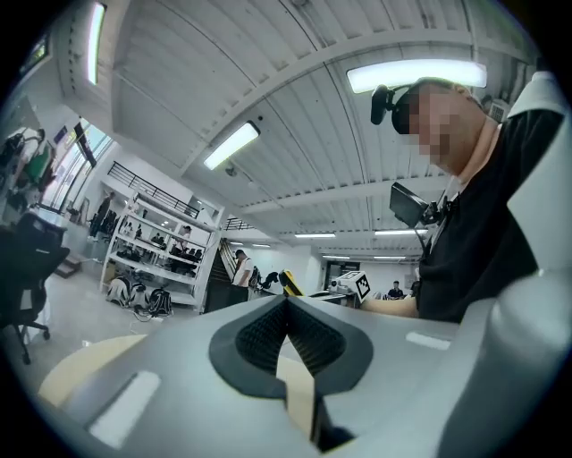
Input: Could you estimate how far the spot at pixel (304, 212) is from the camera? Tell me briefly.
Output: Roughly 11 ft from the viewpoint.
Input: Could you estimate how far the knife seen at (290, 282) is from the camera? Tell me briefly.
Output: Roughly 1 ft from the viewpoint.
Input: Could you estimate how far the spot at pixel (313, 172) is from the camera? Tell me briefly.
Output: Roughly 7 ft from the viewpoint.
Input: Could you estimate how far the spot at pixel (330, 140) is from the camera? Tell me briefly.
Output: Roughly 5 ft from the viewpoint.
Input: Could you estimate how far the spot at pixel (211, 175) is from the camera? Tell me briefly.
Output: Roughly 9 ft from the viewpoint.
